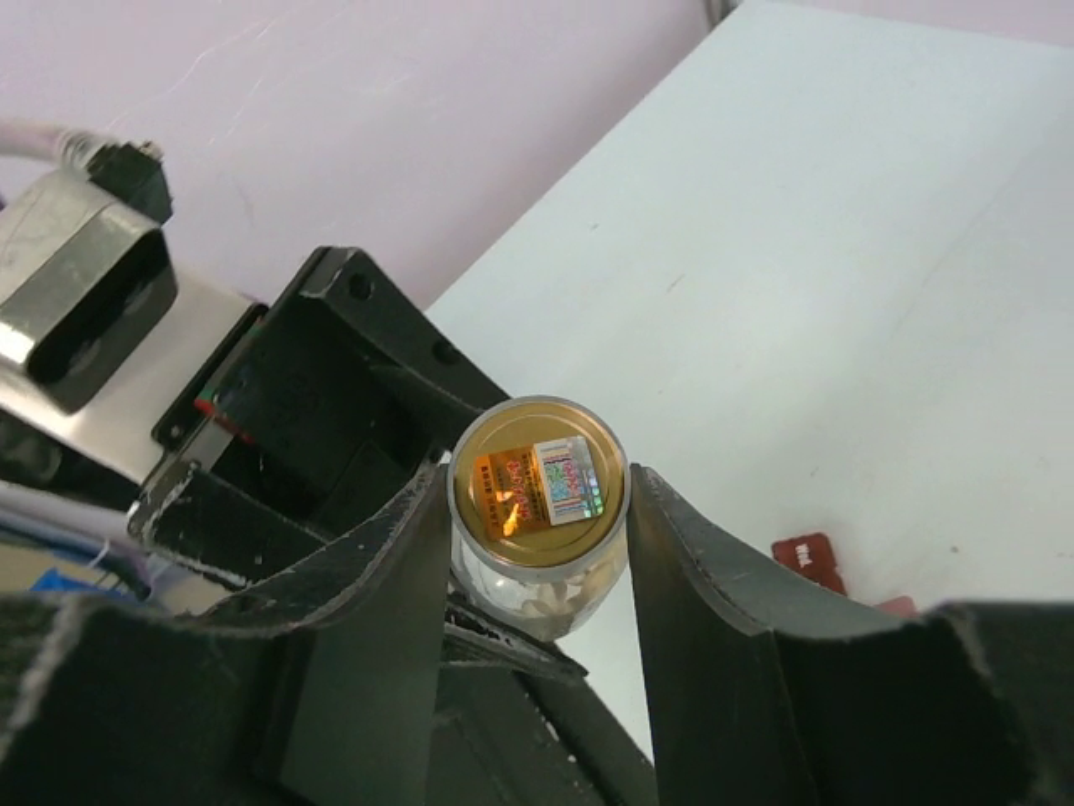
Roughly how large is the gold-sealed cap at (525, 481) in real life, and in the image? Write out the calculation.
Actual size ≈ 3.8 cm
Edges: (452, 481), (626, 481)
Size in pixels = 626 - 452 = 174 px
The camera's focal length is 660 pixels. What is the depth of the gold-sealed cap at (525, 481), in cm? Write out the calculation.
Distance from the camera = focal length · actual size / size in pixels = 660 · 3.8 / 174 = 14.4 cm
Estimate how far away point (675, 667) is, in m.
0.097
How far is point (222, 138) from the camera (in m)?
0.622
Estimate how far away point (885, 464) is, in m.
0.484
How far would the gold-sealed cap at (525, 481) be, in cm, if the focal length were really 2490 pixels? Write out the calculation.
Distance from the camera = focal length · actual size / size in pixels = 2490 · 3.8 / 174 = 54.4 cm
